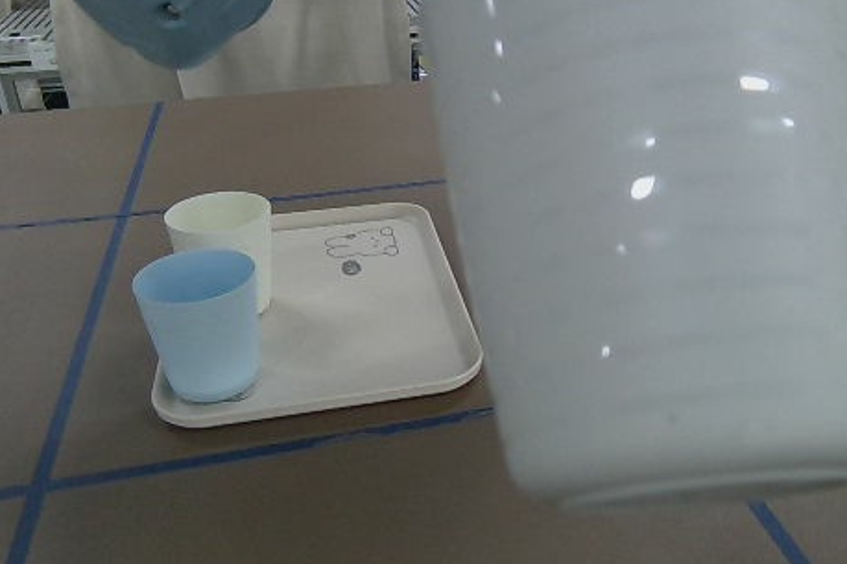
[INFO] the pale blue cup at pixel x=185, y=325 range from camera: 20.8 in
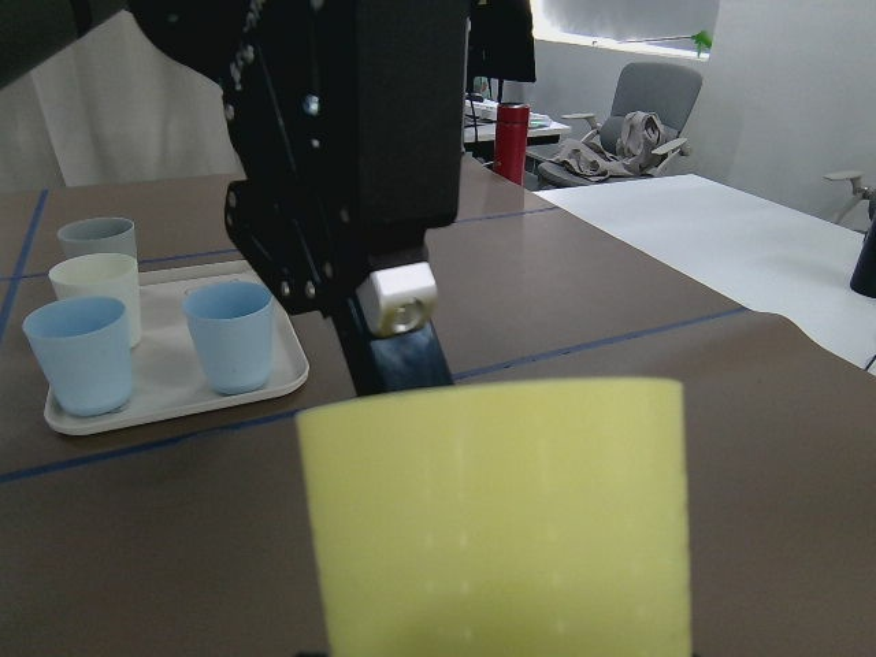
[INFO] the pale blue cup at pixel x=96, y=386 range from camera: 20.6 in
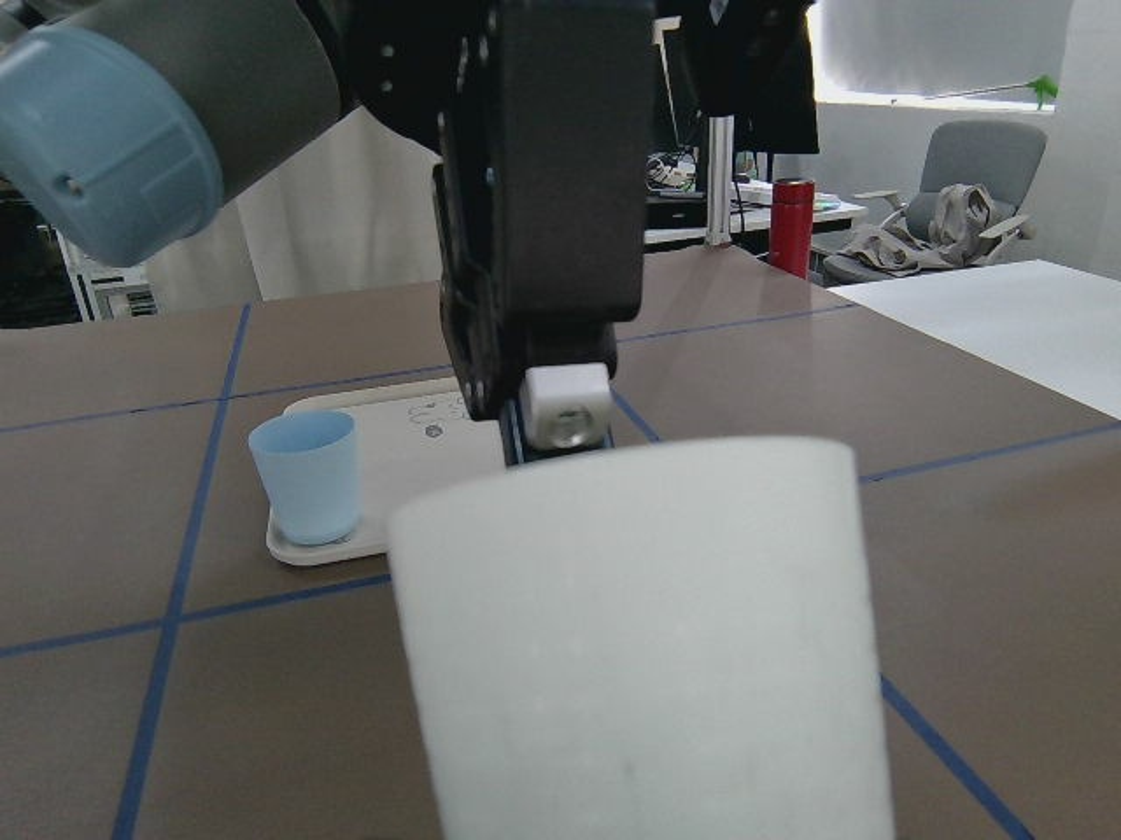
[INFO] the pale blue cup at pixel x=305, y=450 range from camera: 24.5 in
